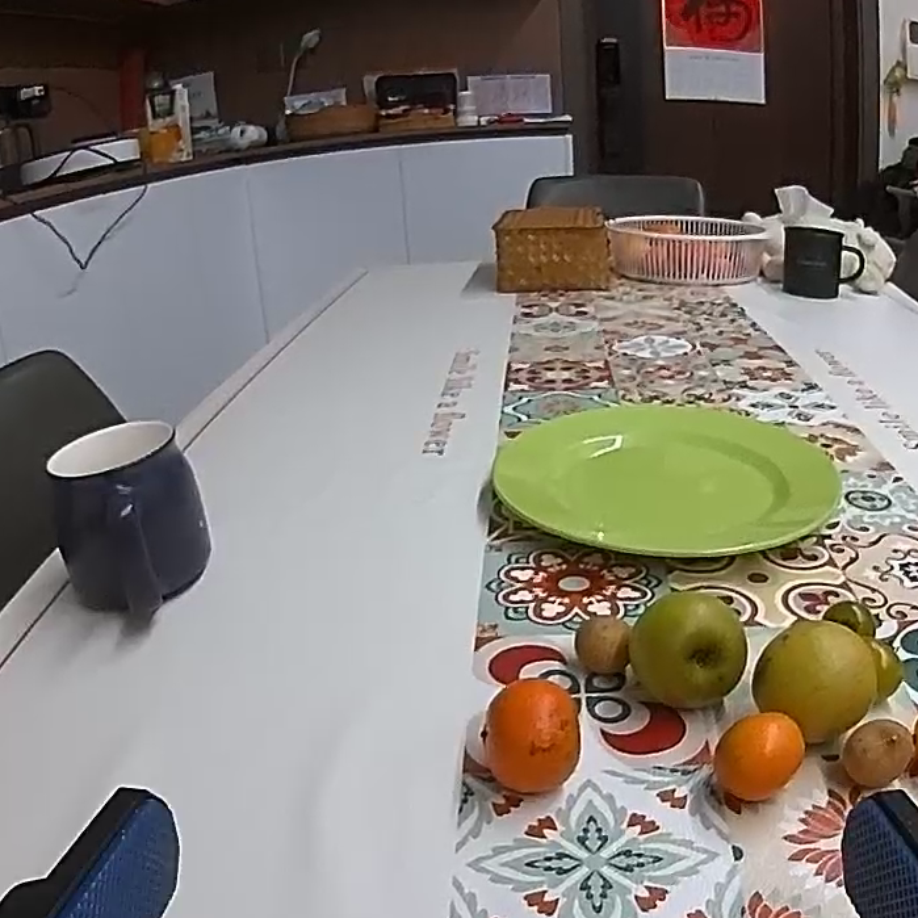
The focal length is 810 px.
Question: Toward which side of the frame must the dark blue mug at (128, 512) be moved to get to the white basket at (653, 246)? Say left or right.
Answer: Right.

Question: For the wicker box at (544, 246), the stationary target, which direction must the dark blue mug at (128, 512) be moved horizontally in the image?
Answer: Right.

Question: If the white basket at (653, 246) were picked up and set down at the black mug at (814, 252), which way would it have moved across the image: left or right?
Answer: Right.

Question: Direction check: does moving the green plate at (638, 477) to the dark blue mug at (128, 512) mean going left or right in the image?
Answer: Left.

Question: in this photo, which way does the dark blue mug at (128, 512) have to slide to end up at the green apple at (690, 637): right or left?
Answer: Right.

